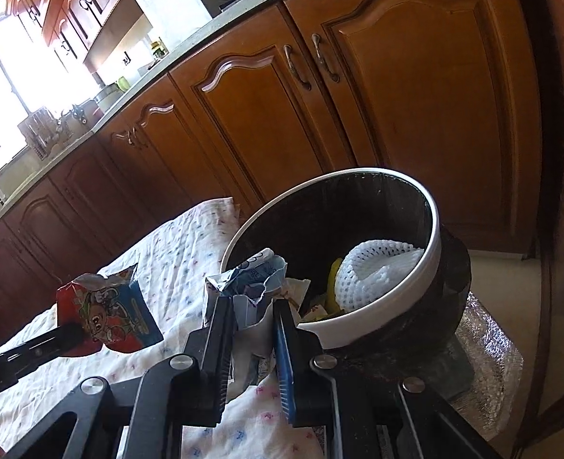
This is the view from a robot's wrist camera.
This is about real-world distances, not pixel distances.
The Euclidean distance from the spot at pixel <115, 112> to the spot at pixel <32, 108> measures 120.1 centimetres.
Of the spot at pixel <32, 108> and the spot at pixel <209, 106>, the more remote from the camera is the spot at pixel <32, 108>.
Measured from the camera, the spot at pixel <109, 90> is 144.1 centimetres away.
